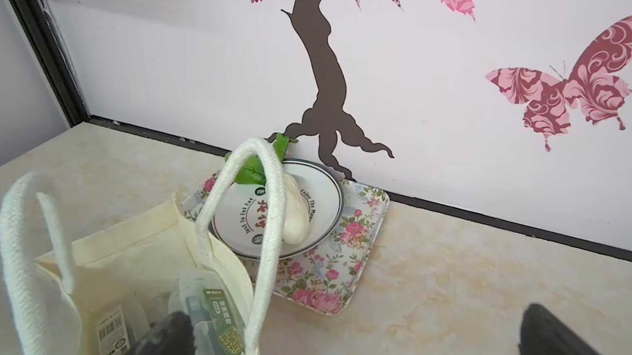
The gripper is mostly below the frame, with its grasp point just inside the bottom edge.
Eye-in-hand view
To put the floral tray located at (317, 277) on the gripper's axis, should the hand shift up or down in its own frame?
Down.
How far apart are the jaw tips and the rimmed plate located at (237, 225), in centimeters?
Approximately 44.3cm.
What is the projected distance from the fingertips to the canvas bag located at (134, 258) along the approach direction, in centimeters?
Approximately 19.0cm.
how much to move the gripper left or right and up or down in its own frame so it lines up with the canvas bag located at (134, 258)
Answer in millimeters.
Left: 229mm; down: 167mm.
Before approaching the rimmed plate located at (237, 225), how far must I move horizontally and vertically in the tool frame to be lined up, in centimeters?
Left: 18.0cm; down: 24.0cm.
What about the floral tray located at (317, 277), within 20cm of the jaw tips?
No.
